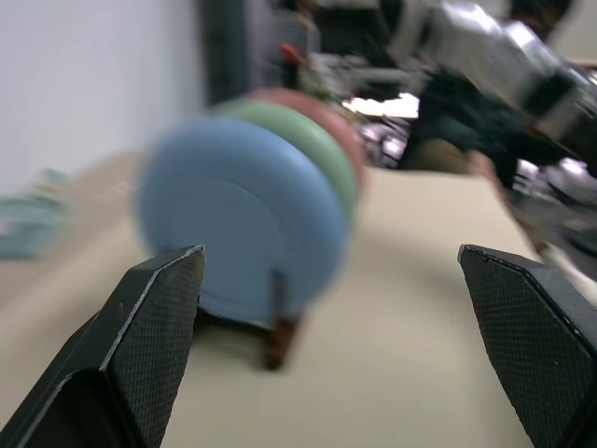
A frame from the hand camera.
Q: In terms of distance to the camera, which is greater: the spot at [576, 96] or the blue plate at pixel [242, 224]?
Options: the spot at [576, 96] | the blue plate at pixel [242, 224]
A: the spot at [576, 96]
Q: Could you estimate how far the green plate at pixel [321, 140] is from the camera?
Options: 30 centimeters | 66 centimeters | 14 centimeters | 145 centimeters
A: 30 centimeters
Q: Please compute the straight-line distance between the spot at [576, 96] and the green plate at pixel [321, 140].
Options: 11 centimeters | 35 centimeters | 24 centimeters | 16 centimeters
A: 24 centimeters
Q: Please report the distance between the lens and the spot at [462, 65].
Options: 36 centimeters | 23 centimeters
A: 36 centimeters
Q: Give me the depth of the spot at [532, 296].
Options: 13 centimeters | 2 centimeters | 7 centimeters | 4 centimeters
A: 7 centimeters
